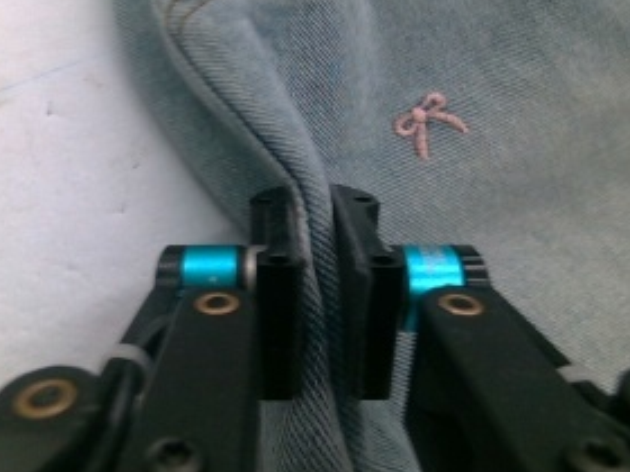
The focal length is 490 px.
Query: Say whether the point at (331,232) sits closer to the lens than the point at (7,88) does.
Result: Yes
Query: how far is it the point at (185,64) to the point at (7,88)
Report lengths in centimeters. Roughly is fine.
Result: 5
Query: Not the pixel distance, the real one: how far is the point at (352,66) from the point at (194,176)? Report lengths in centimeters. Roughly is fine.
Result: 6
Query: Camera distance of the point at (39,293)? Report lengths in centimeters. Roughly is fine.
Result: 10
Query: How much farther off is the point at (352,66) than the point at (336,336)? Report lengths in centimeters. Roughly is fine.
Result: 5
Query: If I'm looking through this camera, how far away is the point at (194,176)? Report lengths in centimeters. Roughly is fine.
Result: 11
